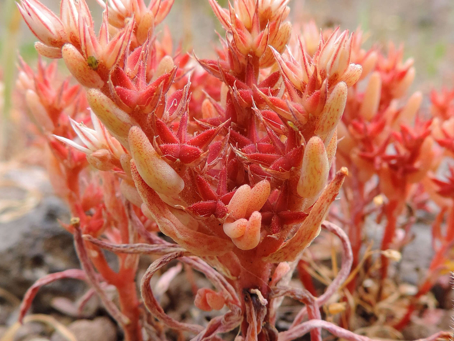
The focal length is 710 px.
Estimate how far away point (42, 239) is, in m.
0.151
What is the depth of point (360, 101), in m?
0.118
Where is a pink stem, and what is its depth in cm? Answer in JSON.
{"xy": [361, 338], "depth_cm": 9.7}
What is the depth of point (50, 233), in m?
0.152
